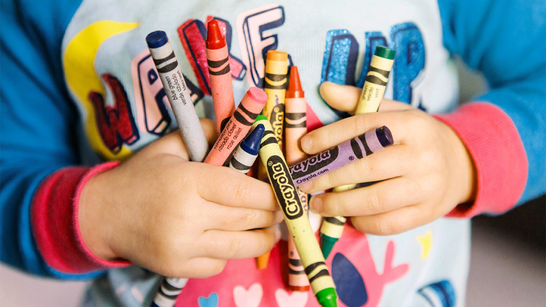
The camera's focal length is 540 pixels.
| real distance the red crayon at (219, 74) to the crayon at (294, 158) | 5.0 centimetres |
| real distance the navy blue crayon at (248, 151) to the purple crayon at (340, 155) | 3.7 centimetres |
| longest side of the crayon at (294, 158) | 9.7 centimetres |
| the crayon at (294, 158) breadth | 0.8 centimetres |
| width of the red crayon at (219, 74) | 0.9 centimetres |
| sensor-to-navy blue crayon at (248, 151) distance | 20.9 centimetres |
